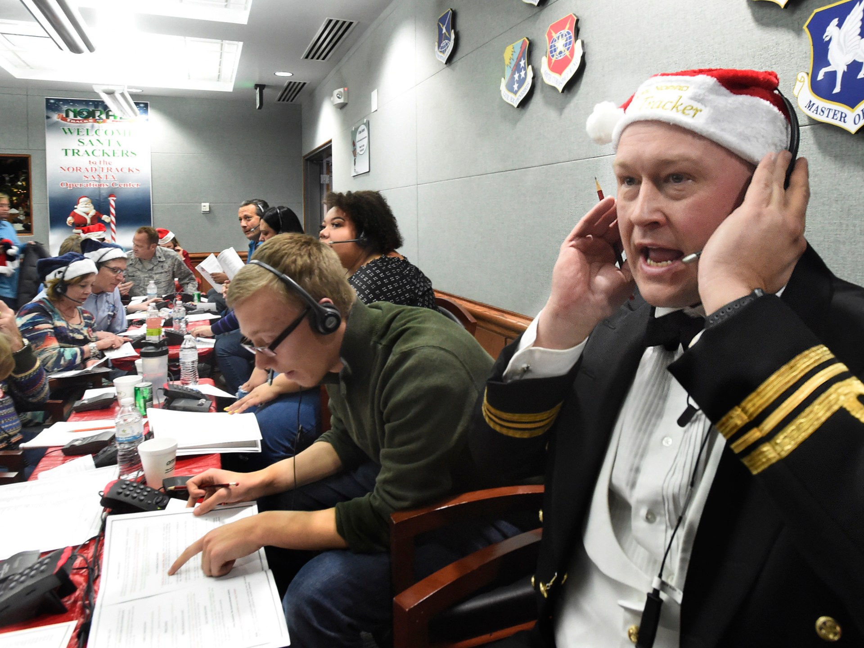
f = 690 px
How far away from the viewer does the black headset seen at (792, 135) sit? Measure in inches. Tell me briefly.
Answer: Close to 38.7 inches.
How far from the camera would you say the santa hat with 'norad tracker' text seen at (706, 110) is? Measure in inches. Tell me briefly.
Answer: Roughly 37.7 inches from the viewpoint.
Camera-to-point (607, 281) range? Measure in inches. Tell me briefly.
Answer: About 44.9 inches.
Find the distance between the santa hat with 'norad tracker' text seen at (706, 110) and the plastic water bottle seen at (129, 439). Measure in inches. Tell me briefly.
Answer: Somewhere around 55.7 inches.
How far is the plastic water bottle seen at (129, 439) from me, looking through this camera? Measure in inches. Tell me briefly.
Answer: 63.1 inches from the camera.
